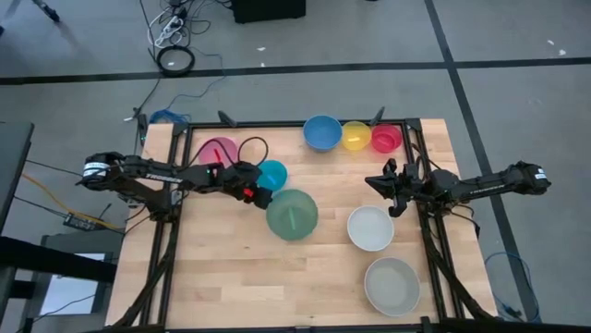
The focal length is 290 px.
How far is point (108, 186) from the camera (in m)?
0.688
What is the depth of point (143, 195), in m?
0.828
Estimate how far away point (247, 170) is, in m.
0.827
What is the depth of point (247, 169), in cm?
82.6
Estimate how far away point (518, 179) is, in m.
0.795
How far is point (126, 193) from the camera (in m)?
0.789
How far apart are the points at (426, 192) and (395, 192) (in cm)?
9.0
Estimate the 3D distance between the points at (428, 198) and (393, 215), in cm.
12.7
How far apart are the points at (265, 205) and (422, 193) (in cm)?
45.3
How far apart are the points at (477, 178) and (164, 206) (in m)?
0.923
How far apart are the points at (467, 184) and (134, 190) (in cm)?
93.4
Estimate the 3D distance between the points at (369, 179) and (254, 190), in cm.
35.0
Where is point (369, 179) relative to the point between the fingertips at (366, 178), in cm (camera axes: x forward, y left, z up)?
-0.8, -0.9, -0.2
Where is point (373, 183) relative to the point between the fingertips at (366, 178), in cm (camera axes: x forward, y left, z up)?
-0.5, -2.0, -1.3
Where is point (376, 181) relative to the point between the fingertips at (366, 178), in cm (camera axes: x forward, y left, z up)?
-1.1, -2.6, -0.7
